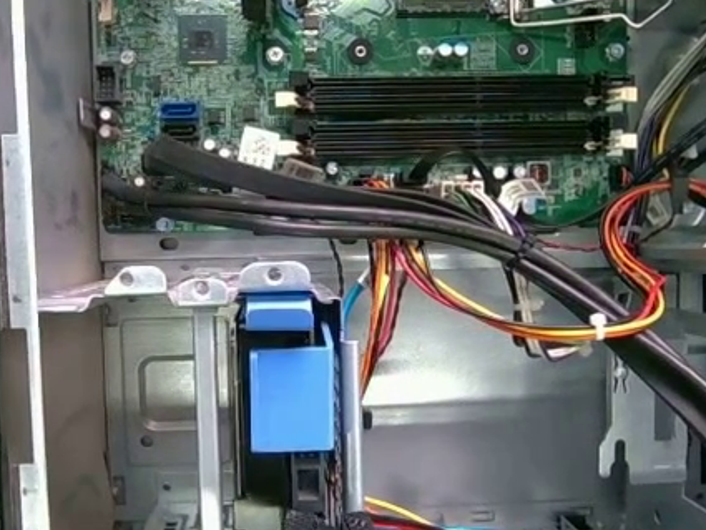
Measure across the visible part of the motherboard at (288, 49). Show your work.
Real span ≈ 24.3 cm
Edge pixels: (95, 49), (627, 49)
Span in the image = 627 − 95 = 532 px
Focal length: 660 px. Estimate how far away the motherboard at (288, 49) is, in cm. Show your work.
Depth = focal length × real span / span in the image = 660 × 24.3 / 532 = 30.1 cm
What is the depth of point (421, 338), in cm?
32.7
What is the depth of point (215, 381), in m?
0.17
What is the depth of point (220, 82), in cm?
29.8
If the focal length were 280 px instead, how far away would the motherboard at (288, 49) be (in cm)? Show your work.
Depth = focal length × real span / span in the image = 280 × 24.3 / 532 = 12.8 cm
